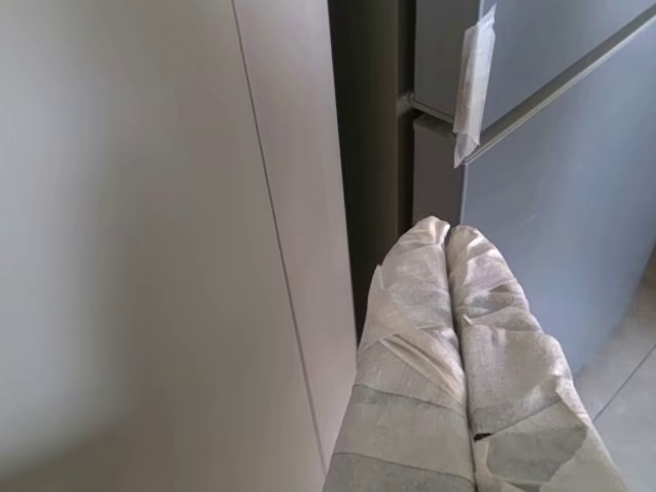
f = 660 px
In the real scene, the point at (492, 14) and the point at (114, 182) are separated by 22.7 centimeters, point to point.
In this image, the depth of the point at (390, 173) is roughly 50.7 centimeters.
The segment joining the point at (293, 243) and the point at (554, 170) has a length of 24.1 centimeters.
Between the point at (554, 170) and the point at (456, 170), the nearer to the camera turns out to be the point at (456, 170).
The depth at the point at (492, 14) is 37.7 centimeters.
